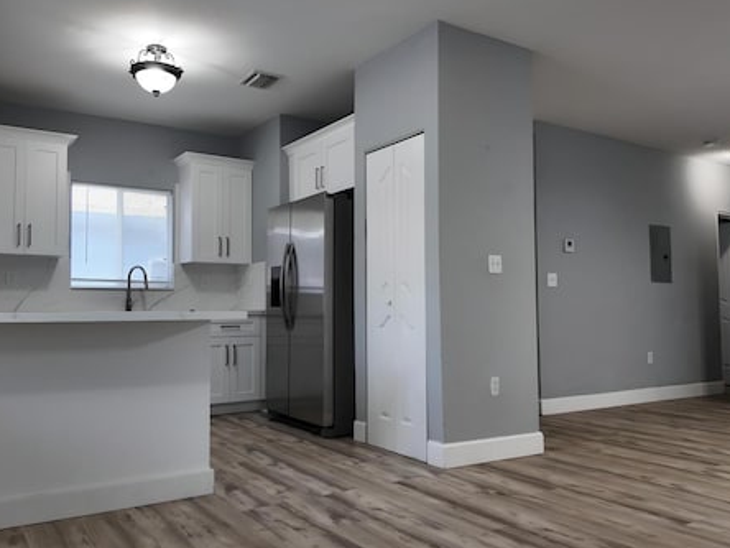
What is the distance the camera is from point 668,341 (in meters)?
6.75

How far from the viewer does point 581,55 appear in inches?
172

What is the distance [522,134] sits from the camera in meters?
4.20

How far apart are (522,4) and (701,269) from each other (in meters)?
4.76

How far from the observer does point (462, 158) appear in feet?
12.7

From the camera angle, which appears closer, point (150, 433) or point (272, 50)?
point (150, 433)

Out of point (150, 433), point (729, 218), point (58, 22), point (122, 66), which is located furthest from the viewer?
point (729, 218)

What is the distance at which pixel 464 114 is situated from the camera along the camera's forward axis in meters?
3.89

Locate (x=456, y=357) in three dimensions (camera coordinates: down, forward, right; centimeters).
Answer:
(50, 376, 54)

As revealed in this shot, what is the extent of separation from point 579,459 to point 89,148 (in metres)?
4.63

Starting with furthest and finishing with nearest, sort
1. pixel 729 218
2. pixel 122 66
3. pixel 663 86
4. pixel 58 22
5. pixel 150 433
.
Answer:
pixel 729 218 > pixel 663 86 > pixel 122 66 > pixel 58 22 > pixel 150 433

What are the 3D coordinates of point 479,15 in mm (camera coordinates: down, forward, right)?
(-1524, 3731, 665)

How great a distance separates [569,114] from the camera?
18.8 ft

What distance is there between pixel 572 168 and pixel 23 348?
5189mm

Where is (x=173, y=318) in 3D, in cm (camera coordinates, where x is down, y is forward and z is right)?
(20, 267, -85)

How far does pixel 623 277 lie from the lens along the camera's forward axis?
646 cm

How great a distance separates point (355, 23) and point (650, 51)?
6.74ft

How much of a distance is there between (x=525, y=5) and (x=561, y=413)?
11.8ft

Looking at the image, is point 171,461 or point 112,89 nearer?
point 171,461

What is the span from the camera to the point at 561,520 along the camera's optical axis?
9.15 ft

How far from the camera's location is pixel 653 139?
21.4 feet

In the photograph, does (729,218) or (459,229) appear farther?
(729,218)

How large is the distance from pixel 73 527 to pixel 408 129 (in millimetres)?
2916
